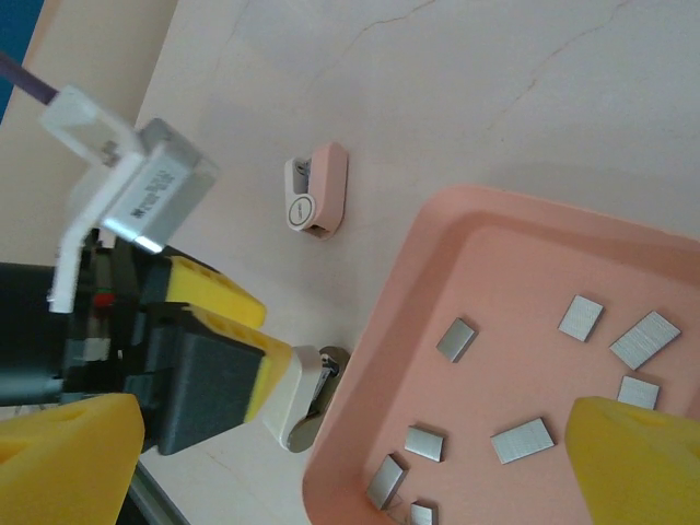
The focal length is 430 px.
Relative to the gripper, the small pink stapler is on the left.
Relative to the gripper, the pink tray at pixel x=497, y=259 is on the right.
